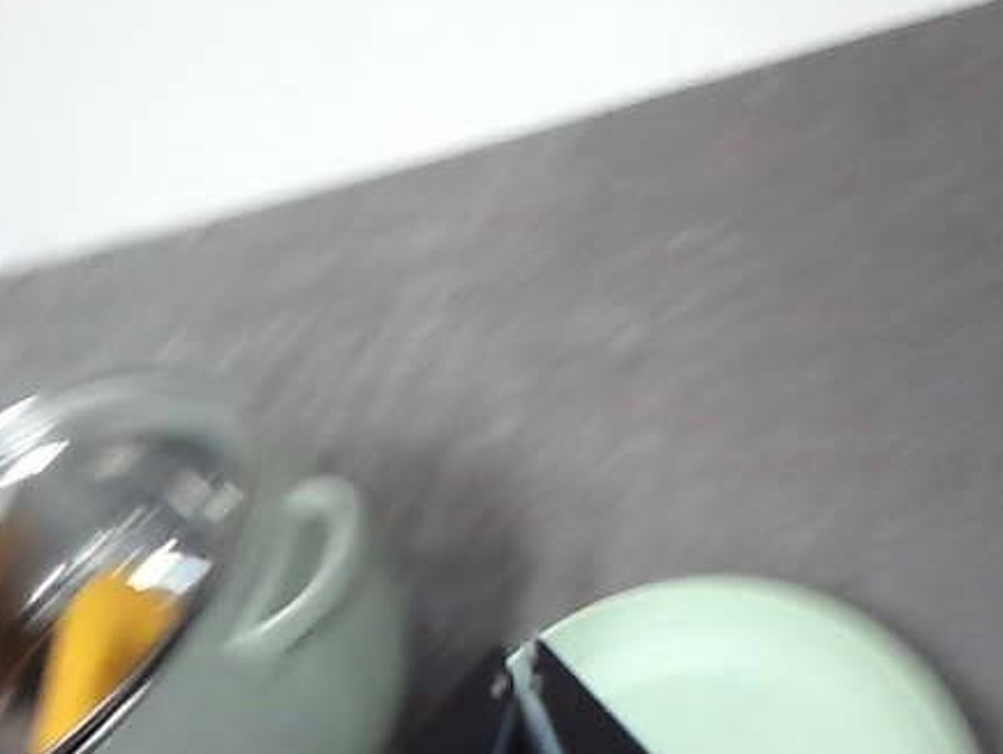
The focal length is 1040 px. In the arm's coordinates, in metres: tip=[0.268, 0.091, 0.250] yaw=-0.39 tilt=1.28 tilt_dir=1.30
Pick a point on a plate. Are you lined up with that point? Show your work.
Plate: pixel (779, 736)
Going straight down, the gripper lands: below the picture
Gap right in the picture ≈ 0.012 m
Gap up in the picture ≈ 0.141 m
Picture right, in the arm's axes = (cos(yaw), sin(yaw)) = (cos(-0.39), sin(-0.39)) = (0.925, -0.380)
Picture up, in the arm's axes = (-sin(yaw), cos(yaw)) = (0.380, 0.925)
Move = gap right * picture right + gap up * picture up = 0.012 * (0.925, -0.380) + 0.141 * (0.380, 0.925) = (0.065, 0.126) m
Target = tip + move = (0.268, 0.091) + (0.065, 0.126) = (0.333, 0.217) m
Length of the move = sqrt(0.065^2 + 0.126^2) = 0.142 m
Lined up (within 0.02 m)? 0.142 >= 0.02, so no
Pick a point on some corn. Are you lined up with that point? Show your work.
Corn: pixel (98, 646)
Going straight down, the gripper lands: below the picture
Gap right in the picture ≈ -0.254 m
Gap up in the picture ≈ 0.209 m
Picture right, in the arm's axes = (cos(yaw), sin(yaw)) = (cos(-0.39), sin(-0.39)) = (0.925, -0.380)
Picture up, in the arm's axes = (-sin(yaw), cos(yaw)) = (0.380, 0.925)
Move = gap right * picture right + gap up * picture up = -0.254 * (0.925, -0.380) + 0.209 * (0.380, 0.925) = (-0.156, 0.290) m
Target = tip + move = (0.268, 0.091) + (-0.156, 0.290) = (0.112, 0.381) m
Length of the move = sqrt((-0.156)^2 + 0.290^2) = 0.329 m
Lined up (within 0.02 m)? 0.329 >= 0.02, so no
